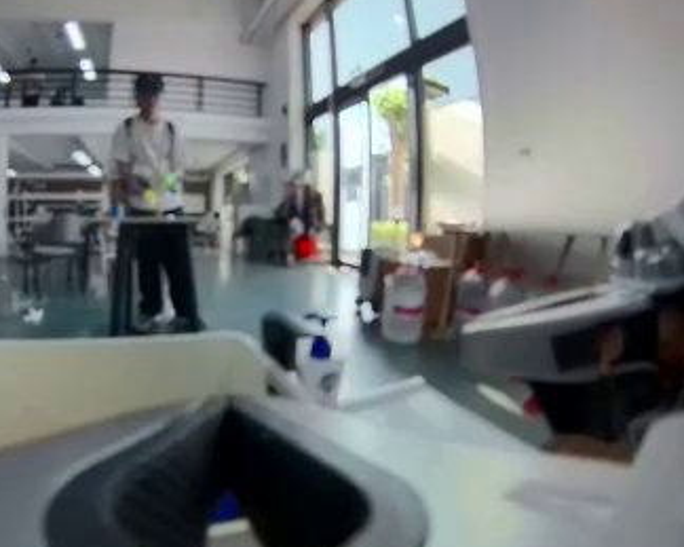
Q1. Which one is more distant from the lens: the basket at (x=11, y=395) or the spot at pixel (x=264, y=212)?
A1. The spot at pixel (x=264, y=212).

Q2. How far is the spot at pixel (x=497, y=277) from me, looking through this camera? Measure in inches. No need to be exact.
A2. ~82 inches.

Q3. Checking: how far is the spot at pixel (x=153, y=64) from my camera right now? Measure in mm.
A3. ~4497 millimetres.

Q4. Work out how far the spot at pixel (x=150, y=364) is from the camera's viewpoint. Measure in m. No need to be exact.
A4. ~0.31 metres.

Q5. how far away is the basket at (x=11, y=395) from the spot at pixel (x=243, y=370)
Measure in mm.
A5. ~276 millimetres.

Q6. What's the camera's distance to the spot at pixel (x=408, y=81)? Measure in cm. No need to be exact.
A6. ~333 centimetres.

